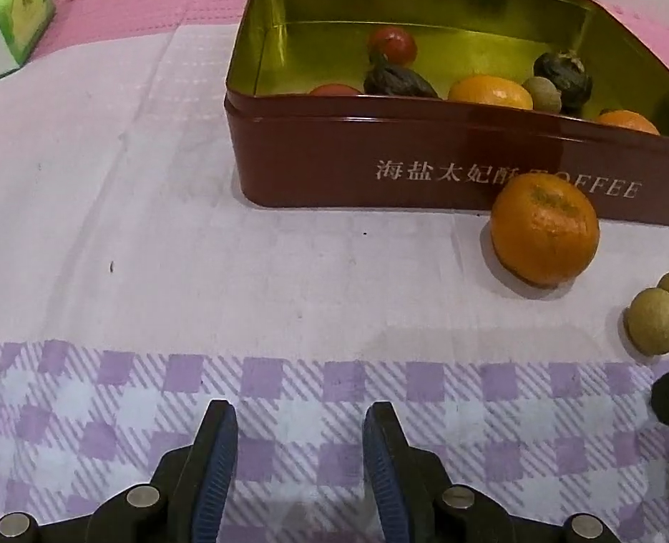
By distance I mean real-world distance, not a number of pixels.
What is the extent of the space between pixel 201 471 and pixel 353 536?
53mm

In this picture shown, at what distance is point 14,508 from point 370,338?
13.4 centimetres

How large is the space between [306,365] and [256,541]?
5.7 centimetres

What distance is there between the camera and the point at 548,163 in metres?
0.15

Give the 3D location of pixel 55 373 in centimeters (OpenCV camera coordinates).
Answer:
(-9.6, 3.5, 12.7)

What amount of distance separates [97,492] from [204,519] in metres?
0.06

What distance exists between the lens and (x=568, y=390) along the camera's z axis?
13.2 cm

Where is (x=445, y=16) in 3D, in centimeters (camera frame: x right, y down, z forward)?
(8.0, -17.7, 26.2)

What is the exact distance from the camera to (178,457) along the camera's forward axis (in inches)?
3.46

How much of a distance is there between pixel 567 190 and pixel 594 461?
0.308 feet

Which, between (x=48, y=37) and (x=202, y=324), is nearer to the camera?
(x=202, y=324)

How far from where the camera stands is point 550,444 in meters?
0.12

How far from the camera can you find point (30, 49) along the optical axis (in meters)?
0.27

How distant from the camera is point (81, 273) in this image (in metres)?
0.15

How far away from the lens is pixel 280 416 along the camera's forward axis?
0.12 m

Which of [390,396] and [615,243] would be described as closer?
[390,396]

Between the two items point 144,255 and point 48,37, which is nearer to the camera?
point 144,255

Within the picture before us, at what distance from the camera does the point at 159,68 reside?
9.22 inches

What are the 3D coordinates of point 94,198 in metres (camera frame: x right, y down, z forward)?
(-0.107, -0.034, 0.174)

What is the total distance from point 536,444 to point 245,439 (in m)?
0.09

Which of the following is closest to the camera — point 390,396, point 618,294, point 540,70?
point 390,396

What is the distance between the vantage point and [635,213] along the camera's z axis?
0.17 m

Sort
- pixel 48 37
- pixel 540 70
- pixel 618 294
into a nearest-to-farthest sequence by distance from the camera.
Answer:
pixel 618 294, pixel 540 70, pixel 48 37
